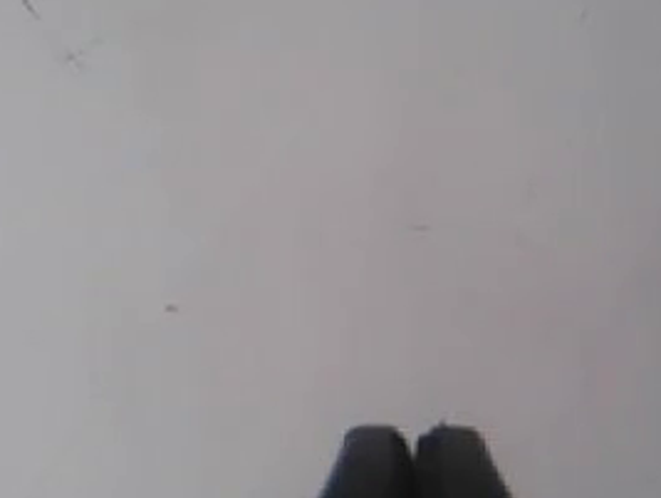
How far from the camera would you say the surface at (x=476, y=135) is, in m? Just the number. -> 0.281
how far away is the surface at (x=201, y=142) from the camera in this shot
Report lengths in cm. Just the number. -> 28.3
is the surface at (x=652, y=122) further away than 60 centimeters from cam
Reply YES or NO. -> NO
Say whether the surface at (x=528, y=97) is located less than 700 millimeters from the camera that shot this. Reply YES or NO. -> YES
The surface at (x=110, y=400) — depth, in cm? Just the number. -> 28.5
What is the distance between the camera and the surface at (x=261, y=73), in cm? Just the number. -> 28.3
